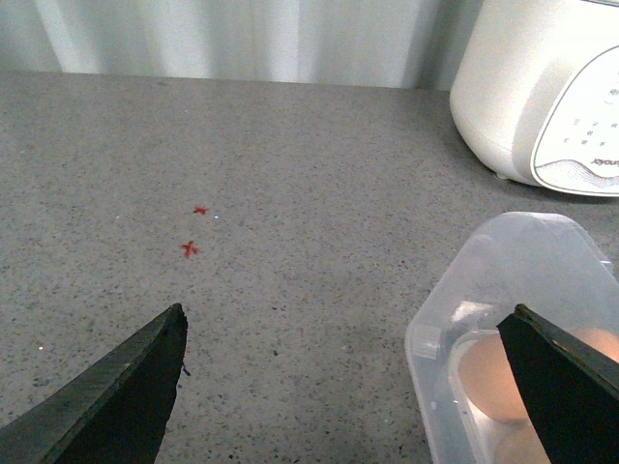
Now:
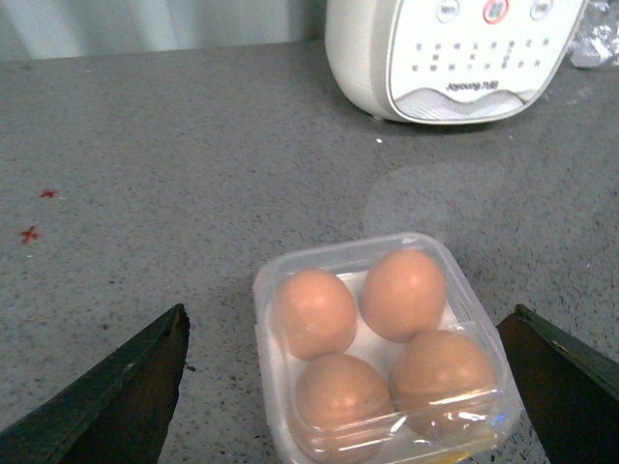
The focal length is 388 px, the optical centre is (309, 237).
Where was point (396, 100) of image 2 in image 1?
[537, 166]
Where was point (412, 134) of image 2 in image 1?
[537, 198]
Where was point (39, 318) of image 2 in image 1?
[212, 334]
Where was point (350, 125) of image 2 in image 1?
[475, 180]
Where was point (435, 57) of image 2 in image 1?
[589, 133]
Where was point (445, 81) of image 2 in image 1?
[591, 156]
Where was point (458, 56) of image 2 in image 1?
[612, 135]
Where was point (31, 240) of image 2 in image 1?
[192, 254]
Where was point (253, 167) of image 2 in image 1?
[390, 211]
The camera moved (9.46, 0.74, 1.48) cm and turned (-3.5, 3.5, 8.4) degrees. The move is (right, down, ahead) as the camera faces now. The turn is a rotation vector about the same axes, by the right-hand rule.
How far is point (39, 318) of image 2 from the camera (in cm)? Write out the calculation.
Same point in image 1: (212, 334)
Lens distortion: small
With the camera's turn undone = (212, 334) rotated by (3.5, -3.5, -8.4) degrees = (202, 325)
Parallax in x = 202 − 39 = 163 px
Pixels from centre = 202 − 309 = -107 px
Depth = (focal length × move right − pixels from centre × move ahead) / parallax = (388 × 9.46 − (-107) × 1.48) / 163 = (3670.48 − (-158.36)) / 163 = 3828.84 / 163 = 23.5 cm
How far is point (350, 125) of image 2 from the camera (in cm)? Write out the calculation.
Same point in image 1: (475, 180)
Lens distortion: small
With the camera's turn undone = (475, 180) rotated by (3.5, -3.5, -8.4) degrees = (438, 135)
Parallax in x = 438 − 350 = 88 px
Pixels from centre = 438 − 309 = 129 px
Depth = (focal length × move right − pixels from centre × move ahead) / parallax = (388 × 9.46 − 129 × 1.48) / 88 = (3670.48 − 190.92) / 88 = 3479.56 / 88 = 39.5 cm
